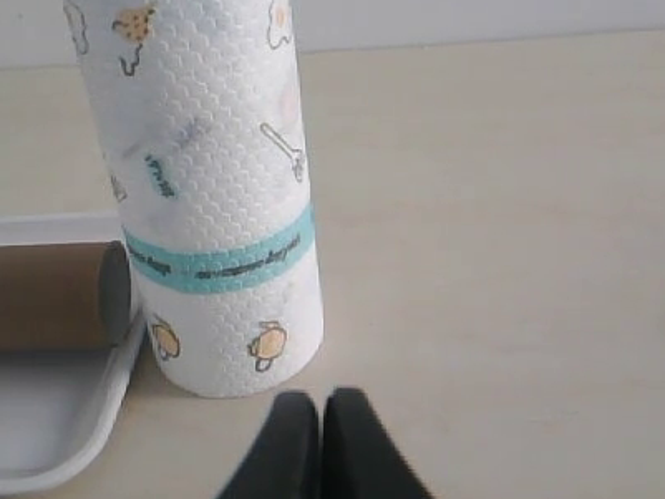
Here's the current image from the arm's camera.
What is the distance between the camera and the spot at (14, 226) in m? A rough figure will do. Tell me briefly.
Close to 0.49 m.
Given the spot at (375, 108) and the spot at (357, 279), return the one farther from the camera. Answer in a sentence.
The spot at (375, 108) is further.
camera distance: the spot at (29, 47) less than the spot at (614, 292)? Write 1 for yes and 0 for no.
0
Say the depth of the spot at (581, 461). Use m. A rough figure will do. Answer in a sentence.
Its depth is about 0.32 m.
